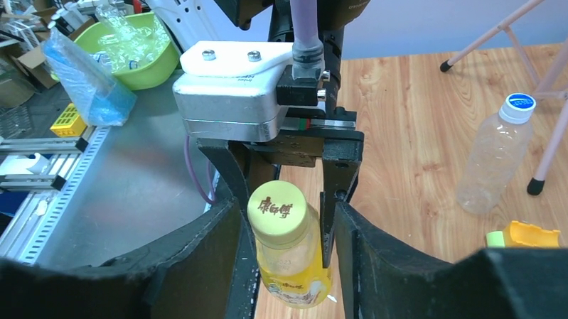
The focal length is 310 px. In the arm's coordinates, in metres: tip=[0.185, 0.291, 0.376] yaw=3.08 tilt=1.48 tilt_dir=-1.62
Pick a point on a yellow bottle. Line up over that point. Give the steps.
Yellow bottle: pixel (283, 217)
Spot straight below the gripper: (286, 205)
Offset right in the picture ≈ -0.002 m
Offset up in the picture ≈ -0.007 m
Picture right, in the arm's axes = (cos(yaw), sin(yaw)) = (cos(3.08), sin(3.08)) = (-0.998, 0.062)
Picture up, in the arm's axes = (-sin(yaw), cos(yaw)) = (-0.062, -0.998)
Move = offset right × picture right + offset up × picture up = -0.002 × (-0.998, 0.062) + (-0.007) × (-0.062, -0.998) = (0.002, 0.007) m
Goal = tip + move = (0.185, 0.291) + (0.002, 0.007) = (0.187, 0.298) m
Distance to move = √(0.002² + 0.007²) = 0.007 m
Lined up before the move (within 0.02 m)? 0.007 < 0.02, so yes
